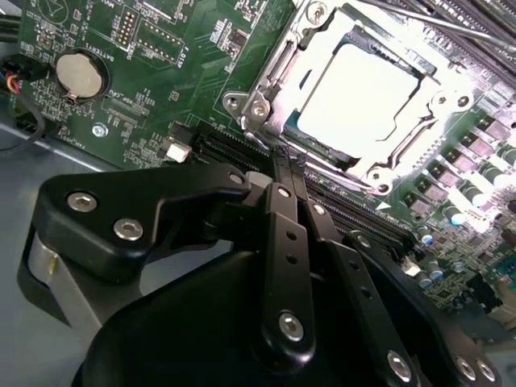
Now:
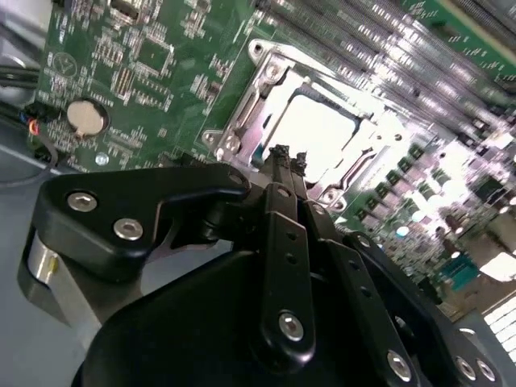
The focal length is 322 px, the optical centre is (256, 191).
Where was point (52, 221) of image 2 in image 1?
on the gripper
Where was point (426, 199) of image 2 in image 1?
[491, 180]
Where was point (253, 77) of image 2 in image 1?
[290, 22]
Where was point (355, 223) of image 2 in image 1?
[400, 210]
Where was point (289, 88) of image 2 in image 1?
[336, 35]
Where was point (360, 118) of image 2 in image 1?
[421, 76]
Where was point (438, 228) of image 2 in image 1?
[497, 216]
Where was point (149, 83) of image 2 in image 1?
[159, 30]
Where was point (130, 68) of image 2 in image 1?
[135, 11]
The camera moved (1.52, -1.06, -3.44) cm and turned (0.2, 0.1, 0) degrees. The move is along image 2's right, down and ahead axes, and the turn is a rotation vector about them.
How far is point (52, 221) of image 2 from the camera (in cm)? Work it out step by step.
In image 1: it moves with the camera, so can't triangulate
Depth by eye ≈ 6.7 cm
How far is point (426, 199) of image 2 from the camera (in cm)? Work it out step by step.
In image 1: (491, 180)
Lens distortion: small
With the camera's turn undone = (491, 180) rotated by (-0.2, -0.1, 0) degrees = (490, 181)
Parallax in x = 490 - 426 = 64 px
Pixels from centre = 490 - 256 = 234 px
Depth = (focal length × move right - pixels from centre × move ahead) / parallax = (322 × 1.52 - 234 × (-3.44)) / 64 = (489.44 - (-804.96)) / 64 = 1294.4 / 64 = 20.2 cm
